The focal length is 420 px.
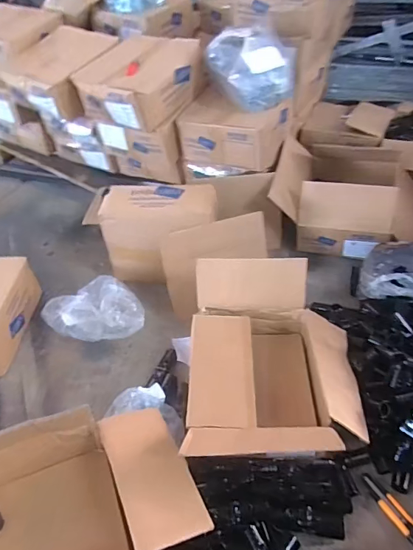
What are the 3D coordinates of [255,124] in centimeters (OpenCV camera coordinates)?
(14.1, -43.2, 119.5)

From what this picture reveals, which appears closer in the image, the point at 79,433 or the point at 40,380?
the point at 79,433

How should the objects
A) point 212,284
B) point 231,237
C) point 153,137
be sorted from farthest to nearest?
point 153,137 → point 231,237 → point 212,284

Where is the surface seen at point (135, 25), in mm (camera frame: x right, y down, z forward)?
(-279, -977, 1633)

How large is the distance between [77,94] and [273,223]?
2.457 ft

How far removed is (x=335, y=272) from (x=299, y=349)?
1.209 ft

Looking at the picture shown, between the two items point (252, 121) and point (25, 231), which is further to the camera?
point (25, 231)

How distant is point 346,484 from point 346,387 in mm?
187

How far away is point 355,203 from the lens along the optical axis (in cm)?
124.7

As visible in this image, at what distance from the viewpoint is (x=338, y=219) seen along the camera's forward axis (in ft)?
4.220

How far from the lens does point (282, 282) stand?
1.005 m

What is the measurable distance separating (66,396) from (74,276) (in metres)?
0.447

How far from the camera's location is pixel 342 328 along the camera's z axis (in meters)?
1.059

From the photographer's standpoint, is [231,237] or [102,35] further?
[102,35]

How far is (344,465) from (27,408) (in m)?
0.732

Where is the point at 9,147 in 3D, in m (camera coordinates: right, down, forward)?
(-0.796, -0.518, 1.688)

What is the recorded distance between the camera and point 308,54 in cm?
141.2

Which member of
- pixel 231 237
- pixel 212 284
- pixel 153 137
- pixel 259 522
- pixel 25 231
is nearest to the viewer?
pixel 259 522

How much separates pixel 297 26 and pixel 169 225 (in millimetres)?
807

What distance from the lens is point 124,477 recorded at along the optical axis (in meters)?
0.724

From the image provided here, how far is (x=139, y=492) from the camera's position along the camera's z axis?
2.359ft

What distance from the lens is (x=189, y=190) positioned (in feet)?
3.819

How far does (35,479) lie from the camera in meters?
0.808
